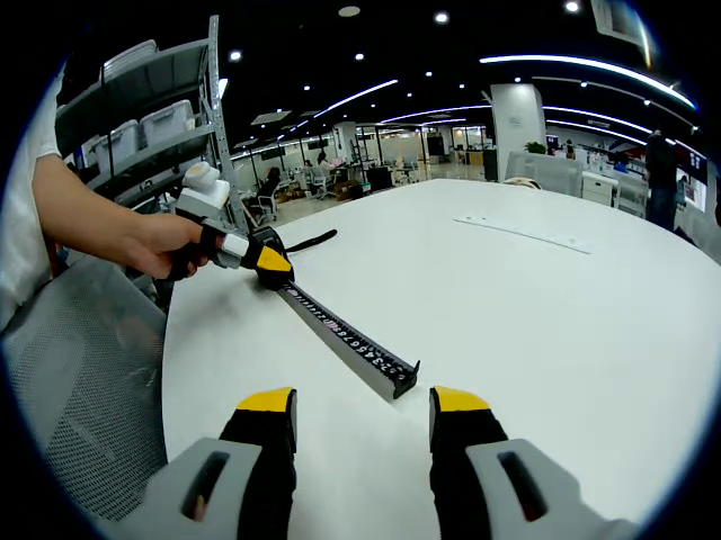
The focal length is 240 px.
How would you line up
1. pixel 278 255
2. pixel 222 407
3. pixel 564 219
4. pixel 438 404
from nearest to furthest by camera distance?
pixel 438 404, pixel 222 407, pixel 278 255, pixel 564 219

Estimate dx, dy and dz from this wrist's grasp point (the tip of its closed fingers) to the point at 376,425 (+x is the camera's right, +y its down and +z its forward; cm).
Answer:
(0.5, 3.8, 1.4)

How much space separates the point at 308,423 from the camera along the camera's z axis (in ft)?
0.479

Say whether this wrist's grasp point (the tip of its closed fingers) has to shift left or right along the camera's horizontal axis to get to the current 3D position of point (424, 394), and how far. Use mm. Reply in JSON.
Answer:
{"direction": "right", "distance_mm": 40}

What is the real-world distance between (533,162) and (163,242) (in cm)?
137.5

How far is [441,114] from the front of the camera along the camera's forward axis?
4760 millimetres

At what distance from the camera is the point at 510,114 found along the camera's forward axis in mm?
3356

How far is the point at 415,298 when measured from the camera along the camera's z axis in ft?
0.853

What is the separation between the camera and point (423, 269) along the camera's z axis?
31.3 centimetres

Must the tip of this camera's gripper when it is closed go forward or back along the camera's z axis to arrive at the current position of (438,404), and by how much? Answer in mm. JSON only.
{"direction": "back", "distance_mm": 42}

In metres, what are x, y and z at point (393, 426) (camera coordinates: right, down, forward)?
(0.020, 0.100, 0.136)

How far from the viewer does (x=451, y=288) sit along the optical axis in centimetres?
26.5

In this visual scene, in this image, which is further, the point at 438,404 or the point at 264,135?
the point at 264,135

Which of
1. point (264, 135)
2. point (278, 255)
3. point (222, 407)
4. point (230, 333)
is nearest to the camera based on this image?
point (222, 407)

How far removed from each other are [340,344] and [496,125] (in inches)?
220.33

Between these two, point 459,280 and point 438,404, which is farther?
point 459,280

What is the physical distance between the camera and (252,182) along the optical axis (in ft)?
16.641

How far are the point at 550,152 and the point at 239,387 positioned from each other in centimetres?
583.6

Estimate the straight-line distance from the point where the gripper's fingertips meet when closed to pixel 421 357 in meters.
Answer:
0.075

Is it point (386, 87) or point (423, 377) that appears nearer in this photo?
point (423, 377)

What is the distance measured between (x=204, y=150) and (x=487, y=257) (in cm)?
164.5

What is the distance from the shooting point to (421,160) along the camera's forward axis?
5.146 metres

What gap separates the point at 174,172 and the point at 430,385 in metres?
2.551

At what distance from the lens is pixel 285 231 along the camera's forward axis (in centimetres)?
61.4

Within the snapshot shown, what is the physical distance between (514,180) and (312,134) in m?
5.779

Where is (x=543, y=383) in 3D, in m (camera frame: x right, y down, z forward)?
(0.138, 0.081, 0.131)

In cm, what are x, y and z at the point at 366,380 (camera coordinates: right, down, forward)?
(0.2, 8.0, 17.3)
